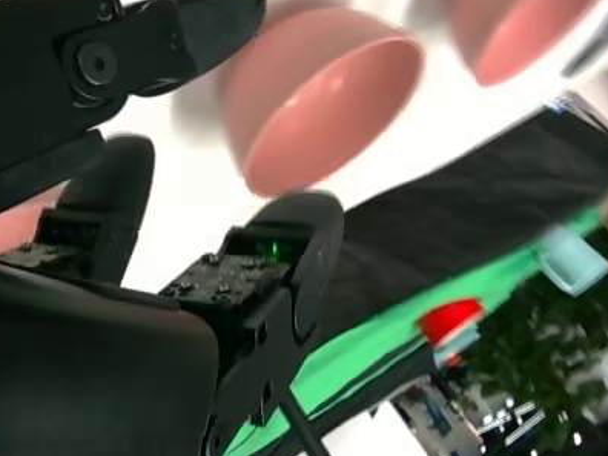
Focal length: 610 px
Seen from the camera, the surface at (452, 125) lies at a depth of 65.6 cm.
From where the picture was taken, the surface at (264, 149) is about 35.6 cm away.
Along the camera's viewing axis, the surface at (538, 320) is 411.6 cm out.
